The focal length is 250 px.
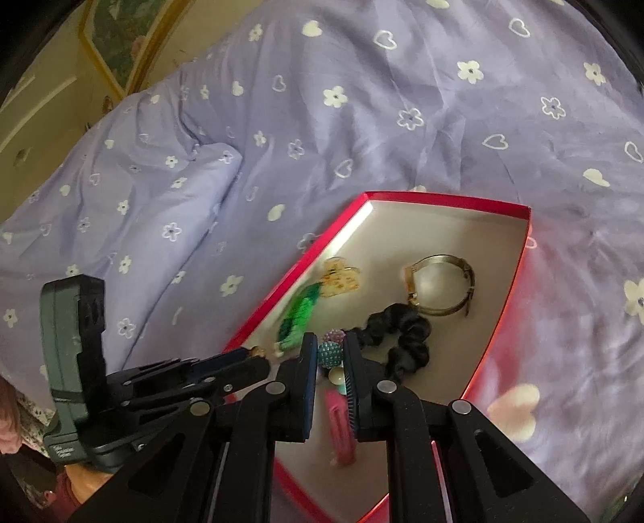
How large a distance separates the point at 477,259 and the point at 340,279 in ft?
0.43

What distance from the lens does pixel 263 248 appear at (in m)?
0.38

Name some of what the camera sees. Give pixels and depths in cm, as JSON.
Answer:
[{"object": "scrunchie", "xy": [403, 333], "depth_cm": 17.2}, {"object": "box", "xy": [442, 198], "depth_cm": 23.2}]

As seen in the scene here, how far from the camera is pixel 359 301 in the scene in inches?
9.10

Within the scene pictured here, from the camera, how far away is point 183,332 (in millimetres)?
346

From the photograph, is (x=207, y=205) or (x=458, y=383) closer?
(x=458, y=383)

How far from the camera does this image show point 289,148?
18.31 inches

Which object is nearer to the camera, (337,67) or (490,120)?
(490,120)

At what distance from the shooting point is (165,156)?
61.6 cm

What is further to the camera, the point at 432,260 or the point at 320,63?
the point at 320,63

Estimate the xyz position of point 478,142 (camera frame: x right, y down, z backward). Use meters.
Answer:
(0.200, -0.177, -0.249)

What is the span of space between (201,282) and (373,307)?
0.34 m

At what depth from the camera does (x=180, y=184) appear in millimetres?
513

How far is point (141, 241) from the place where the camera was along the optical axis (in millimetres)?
451

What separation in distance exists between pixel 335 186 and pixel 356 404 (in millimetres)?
360

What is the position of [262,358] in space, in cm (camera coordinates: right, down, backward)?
(-4.7, 5.9, -16.8)

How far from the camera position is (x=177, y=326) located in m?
0.36

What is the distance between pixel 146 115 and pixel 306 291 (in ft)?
2.75
